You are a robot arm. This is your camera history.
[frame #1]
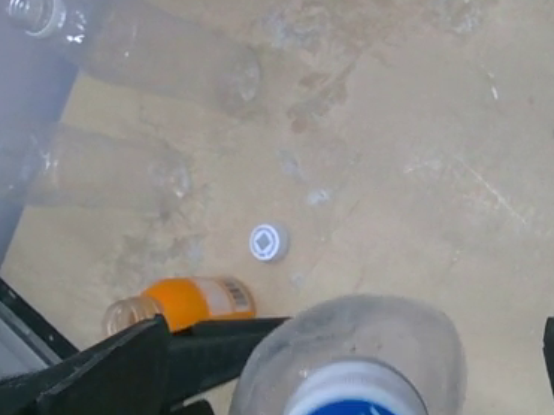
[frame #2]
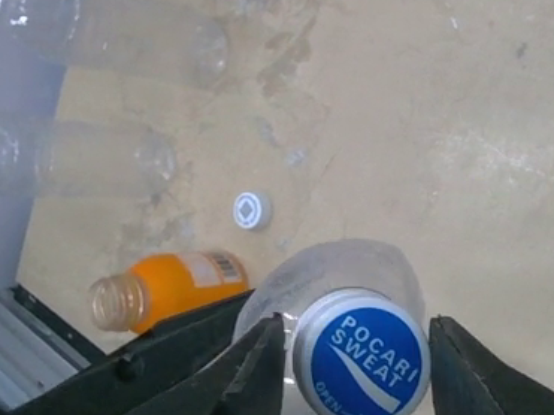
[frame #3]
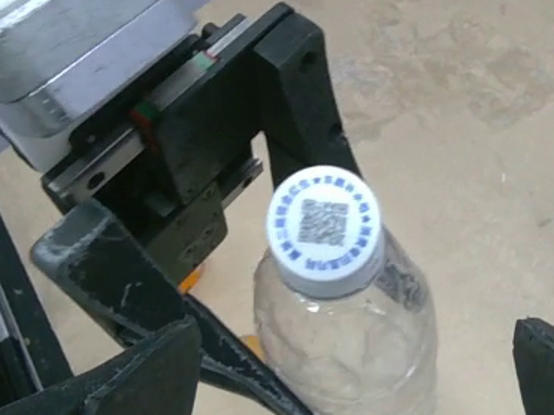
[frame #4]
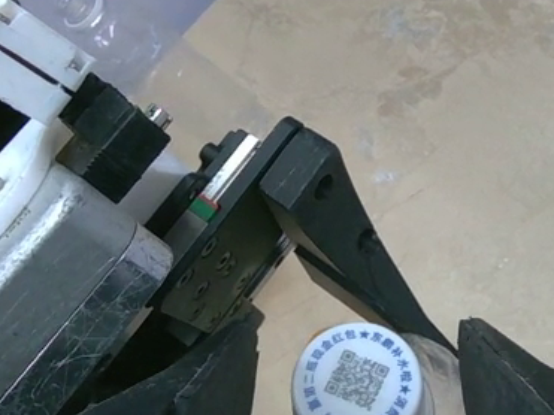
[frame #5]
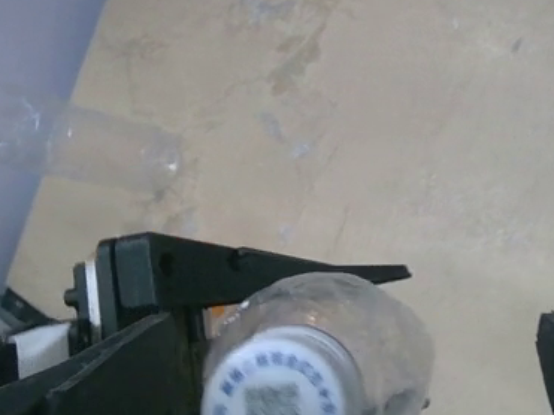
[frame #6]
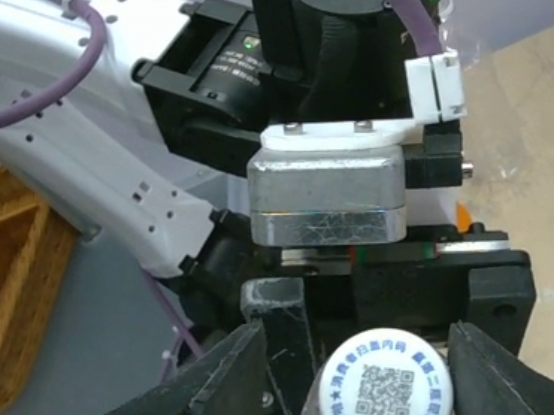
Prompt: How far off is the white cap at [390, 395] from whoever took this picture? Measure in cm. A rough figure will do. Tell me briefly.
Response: Around 14cm.

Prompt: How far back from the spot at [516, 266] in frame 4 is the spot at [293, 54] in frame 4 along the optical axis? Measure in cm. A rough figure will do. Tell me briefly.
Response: Estimated 19cm.

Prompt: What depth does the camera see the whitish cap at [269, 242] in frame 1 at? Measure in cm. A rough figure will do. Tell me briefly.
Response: Close to 54cm.

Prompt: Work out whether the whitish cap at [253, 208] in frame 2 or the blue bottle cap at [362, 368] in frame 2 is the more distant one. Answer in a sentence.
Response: The whitish cap is farther.

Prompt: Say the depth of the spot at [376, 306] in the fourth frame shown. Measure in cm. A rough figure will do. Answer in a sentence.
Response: It's roughly 20cm from the lens.

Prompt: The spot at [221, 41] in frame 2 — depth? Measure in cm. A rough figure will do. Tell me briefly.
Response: 55cm from the camera.

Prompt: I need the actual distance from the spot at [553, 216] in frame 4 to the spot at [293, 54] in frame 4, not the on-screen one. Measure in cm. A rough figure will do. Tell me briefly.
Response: About 30cm, straight-line.

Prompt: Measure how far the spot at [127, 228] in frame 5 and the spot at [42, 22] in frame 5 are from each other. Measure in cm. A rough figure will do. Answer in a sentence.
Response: It's about 25cm.

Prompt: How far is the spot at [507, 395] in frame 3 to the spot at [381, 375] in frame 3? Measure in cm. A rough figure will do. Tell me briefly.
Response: 28cm

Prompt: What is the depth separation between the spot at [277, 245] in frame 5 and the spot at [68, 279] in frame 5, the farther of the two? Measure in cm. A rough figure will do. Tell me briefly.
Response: About 16cm.

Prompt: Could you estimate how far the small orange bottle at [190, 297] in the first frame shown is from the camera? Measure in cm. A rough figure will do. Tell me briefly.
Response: Roughly 50cm.

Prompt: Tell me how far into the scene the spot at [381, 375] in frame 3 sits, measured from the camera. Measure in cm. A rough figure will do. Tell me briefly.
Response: About 20cm from the camera.

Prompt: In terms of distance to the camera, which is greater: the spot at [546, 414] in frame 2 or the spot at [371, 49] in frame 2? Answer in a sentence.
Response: I'd go with the spot at [371, 49] in frame 2.

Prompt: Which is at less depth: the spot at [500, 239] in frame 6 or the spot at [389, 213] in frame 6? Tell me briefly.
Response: The spot at [389, 213] in frame 6, it seems.

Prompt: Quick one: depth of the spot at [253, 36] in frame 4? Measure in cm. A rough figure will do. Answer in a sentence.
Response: It's roughly 67cm from the lens.

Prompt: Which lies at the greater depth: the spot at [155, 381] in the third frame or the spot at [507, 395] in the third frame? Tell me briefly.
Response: The spot at [507, 395] in the third frame, I'd say.

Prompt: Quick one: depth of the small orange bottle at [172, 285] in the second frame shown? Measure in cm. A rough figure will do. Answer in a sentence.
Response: It's about 49cm away.

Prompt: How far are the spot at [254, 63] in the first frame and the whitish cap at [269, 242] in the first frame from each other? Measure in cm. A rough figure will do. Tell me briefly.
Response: Around 15cm.

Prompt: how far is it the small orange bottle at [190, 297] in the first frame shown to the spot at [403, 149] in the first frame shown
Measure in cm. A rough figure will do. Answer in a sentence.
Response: That's roughly 19cm.

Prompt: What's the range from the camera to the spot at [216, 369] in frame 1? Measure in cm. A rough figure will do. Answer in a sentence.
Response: The camera is 21cm from the spot at [216, 369] in frame 1.

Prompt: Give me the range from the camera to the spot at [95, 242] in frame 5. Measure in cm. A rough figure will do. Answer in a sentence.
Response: It's roughly 68cm from the lens.

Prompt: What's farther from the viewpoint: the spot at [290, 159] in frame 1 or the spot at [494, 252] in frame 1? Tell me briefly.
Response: The spot at [290, 159] in frame 1.

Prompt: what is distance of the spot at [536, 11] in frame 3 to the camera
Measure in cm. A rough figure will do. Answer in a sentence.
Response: The depth is 59cm.

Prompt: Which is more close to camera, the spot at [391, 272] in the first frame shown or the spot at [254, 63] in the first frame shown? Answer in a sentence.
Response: The spot at [391, 272] in the first frame shown is in front.

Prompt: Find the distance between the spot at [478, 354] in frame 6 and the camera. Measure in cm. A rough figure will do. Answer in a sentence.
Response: The spot at [478, 354] in frame 6 sits about 11cm away.

